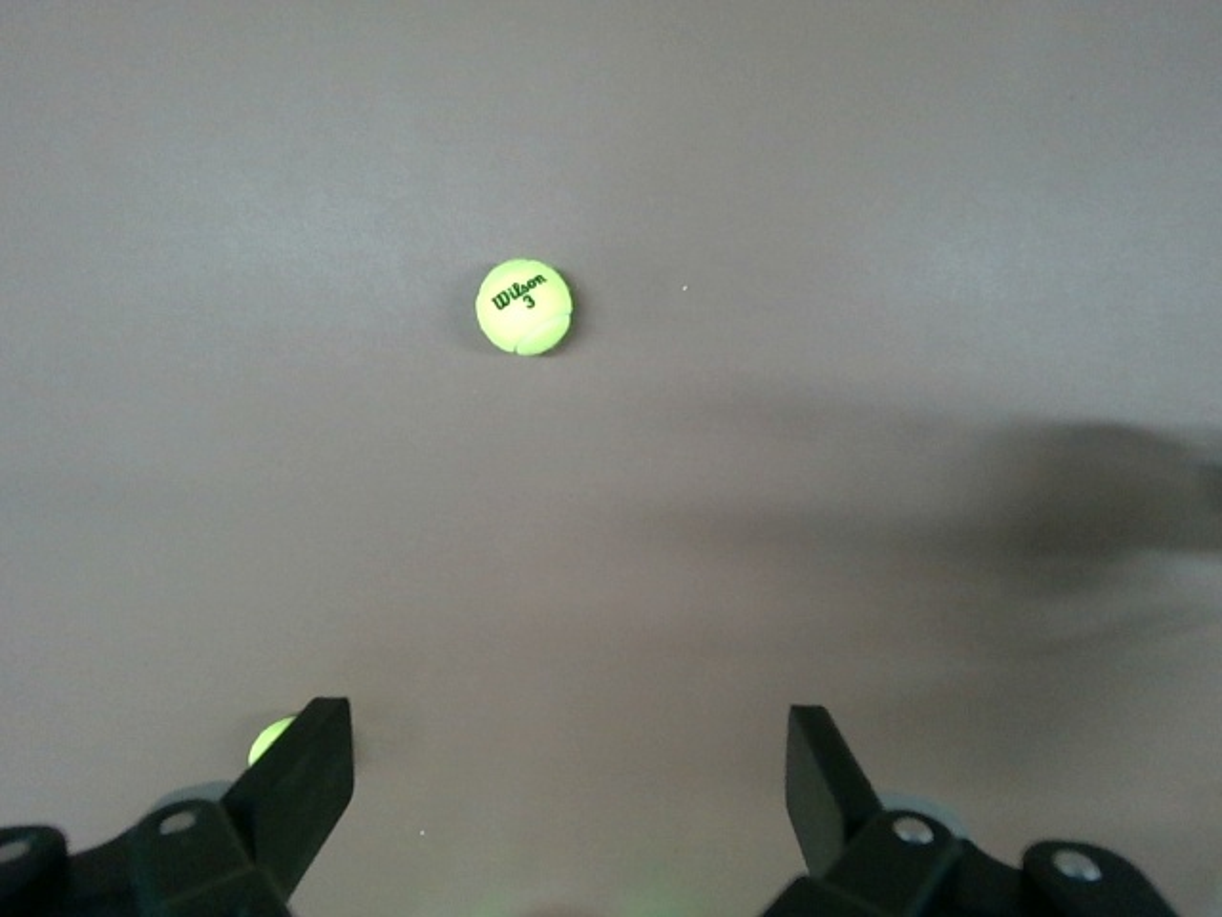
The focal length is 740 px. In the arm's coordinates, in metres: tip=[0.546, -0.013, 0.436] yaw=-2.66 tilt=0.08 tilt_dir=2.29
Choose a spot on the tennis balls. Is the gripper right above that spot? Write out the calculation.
Tennis balls: at (522, 308)
Spot straight below the gripper: (594, 454)
Gap right in the image ≈ -0.047 m
Gap up in the image ≈ 0.114 m
Image right, in the arm's axes = (cos(yaw), sin(yaw)) = (cos(-2.66), sin(-2.66)) = (-0.886, -0.463)
Image up, in the arm's axes = (-sin(yaw), cos(yaw)) = (0.463, -0.886)
Move = gap right × image right + gap up × image up = -0.047 × (-0.886, -0.463) + 0.114 × (0.463, -0.886) = (0.094, -0.079) m
Goal = tip + move = (0.546, -0.013) + (0.094, -0.079) = (0.640, -0.092) m
Length of the move = √(0.094² + (-0.079)²) = 0.123 m
Lined up (within 0.02 m)? 0.123 ≥ 0.02, so no
